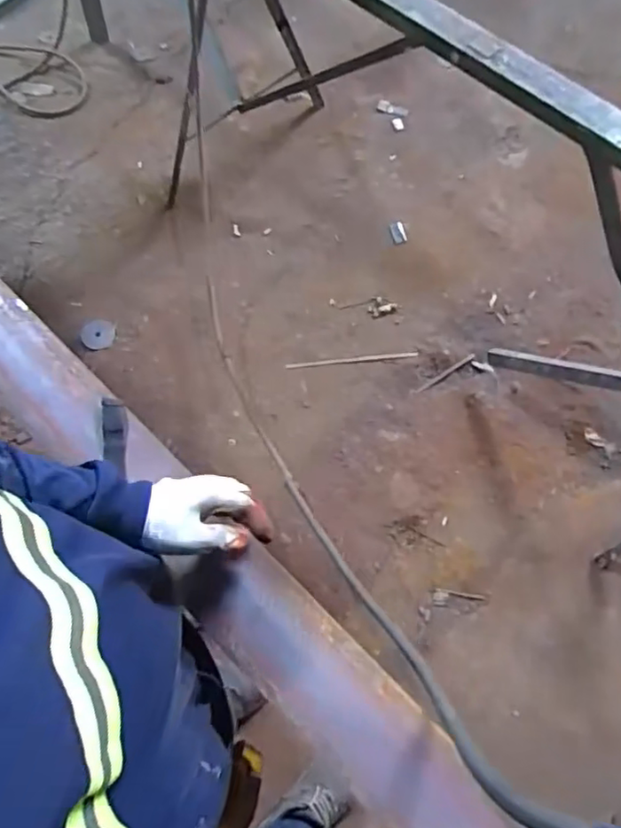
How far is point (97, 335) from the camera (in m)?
1.649
